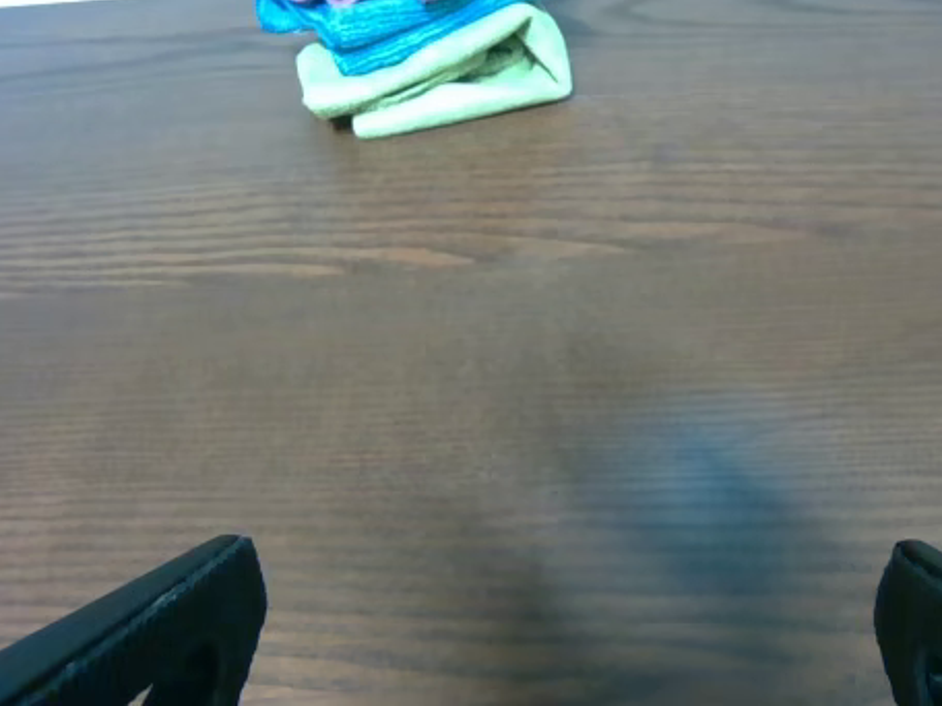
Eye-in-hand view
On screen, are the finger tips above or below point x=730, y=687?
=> above
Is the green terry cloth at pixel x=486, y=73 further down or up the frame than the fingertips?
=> up
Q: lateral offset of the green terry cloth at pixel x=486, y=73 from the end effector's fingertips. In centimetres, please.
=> left 4.4 centimetres
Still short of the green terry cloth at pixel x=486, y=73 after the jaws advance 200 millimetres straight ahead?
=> yes
